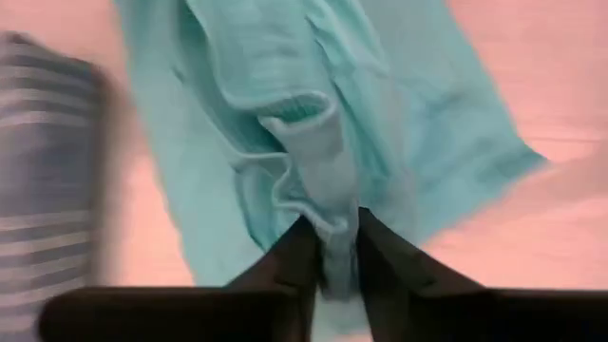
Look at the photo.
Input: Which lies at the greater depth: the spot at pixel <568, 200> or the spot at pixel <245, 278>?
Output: the spot at pixel <568, 200>
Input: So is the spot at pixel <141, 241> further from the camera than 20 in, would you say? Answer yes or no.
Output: no
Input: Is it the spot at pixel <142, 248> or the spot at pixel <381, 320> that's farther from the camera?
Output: the spot at pixel <142, 248>
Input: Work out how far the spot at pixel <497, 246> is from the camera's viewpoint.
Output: roughly 8.2 in
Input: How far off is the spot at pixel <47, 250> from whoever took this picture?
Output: roughly 7.5 in
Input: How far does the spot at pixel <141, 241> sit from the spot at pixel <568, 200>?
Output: roughly 11.7 in
